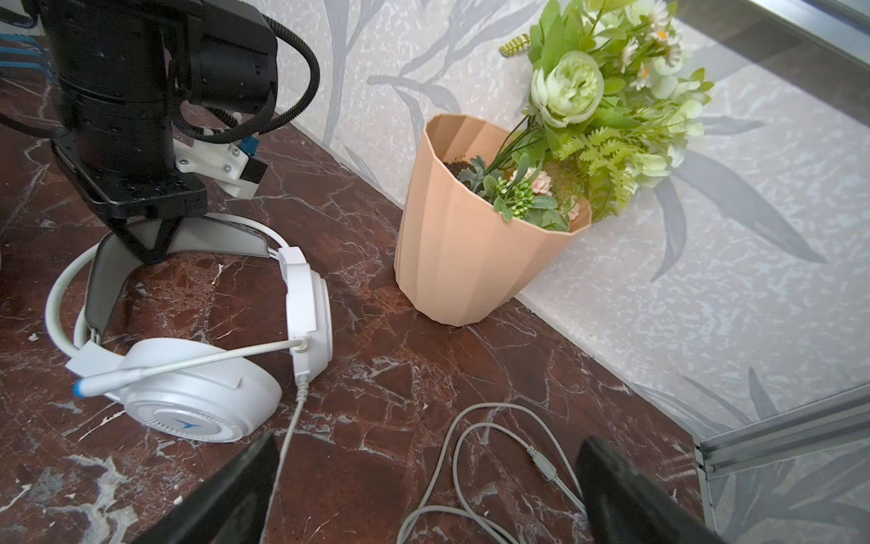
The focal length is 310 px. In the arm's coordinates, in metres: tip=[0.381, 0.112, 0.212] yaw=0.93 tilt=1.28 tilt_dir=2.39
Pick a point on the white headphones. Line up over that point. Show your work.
White headphones: at (197, 395)
Going straight down, the gripper lands at: (327, 542)
Offset right in the picture ≈ -0.099 m
Offset up in the picture ≈ 0.053 m
Picture right, in the arm's axes = (cos(yaw), sin(yaw)) = (cos(0.93), sin(0.93)) = (0.598, 0.802)
Picture up, in the arm's axes = (-sin(yaw), cos(yaw)) = (-0.802, 0.598)
Move = offset right * picture right + offset up * picture up = -0.099 * (0.598, 0.802) + 0.053 * (-0.802, 0.598) = (-0.102, -0.048) m
Target = tip + move = (0.381, 0.112) + (-0.102, -0.048) = (0.279, 0.064) m
Length of the move = sqrt((-0.102)^2 + (-0.048)^2) = 0.113 m
Lined up before moving (within 0.02 m)? 0.113 >= 0.02, so no
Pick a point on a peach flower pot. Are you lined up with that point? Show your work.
Peach flower pot: at (470, 245)
Going straight down, the gripper lands at: (327, 542)
Offset right in the picture ≈ 0.074 m
Offset up in the picture ≈ 0.191 m
Picture right, in the arm's axes = (cos(yaw), sin(yaw)) = (cos(0.93), sin(0.93)) = (0.598, 0.802)
Picture up, in the arm's axes = (-sin(yaw), cos(yaw)) = (-0.802, 0.598)
Move = offset right * picture right + offset up * picture up = 0.074 * (0.598, 0.802) + 0.191 * (-0.802, 0.598) = (-0.109, 0.174) m
Target = tip + move = (0.381, 0.112) + (-0.109, 0.174) = (0.272, 0.286) m
Length of the move = sqrt((-0.109)^2 + 0.174^2) = 0.205 m
Lined up (within 0.02 m)? 0.205 >= 0.02, so no
